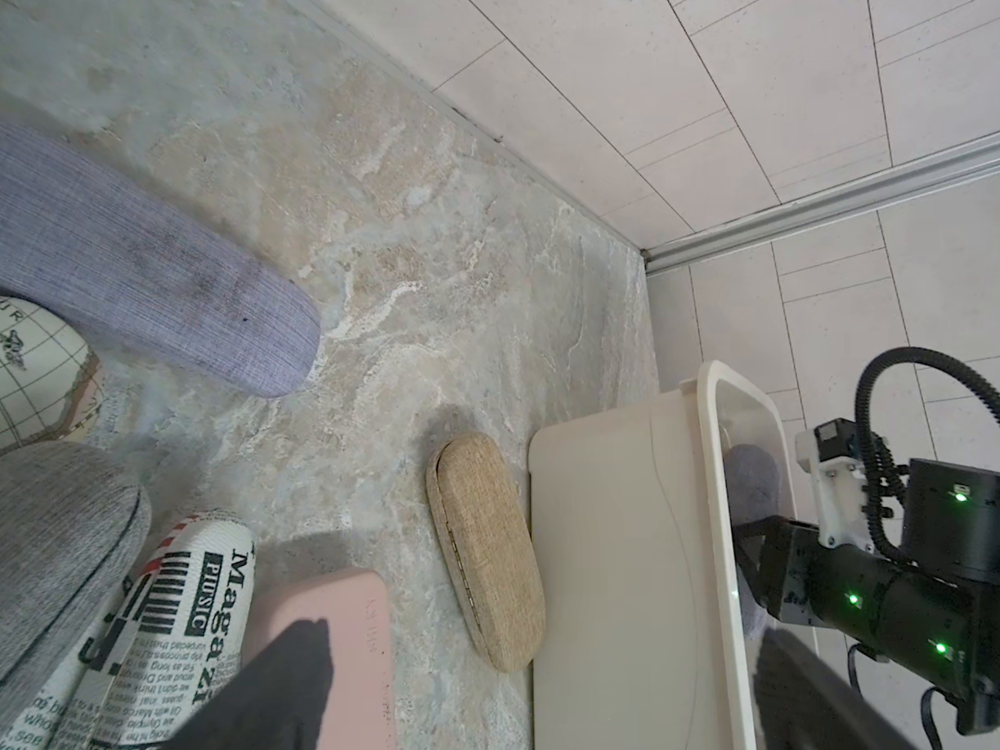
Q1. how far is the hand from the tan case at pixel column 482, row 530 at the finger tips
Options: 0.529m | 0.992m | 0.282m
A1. 0.282m

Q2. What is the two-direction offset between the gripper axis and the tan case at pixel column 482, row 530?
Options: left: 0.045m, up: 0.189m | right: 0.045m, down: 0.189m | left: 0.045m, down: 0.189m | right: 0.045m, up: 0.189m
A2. left: 0.045m, down: 0.189m

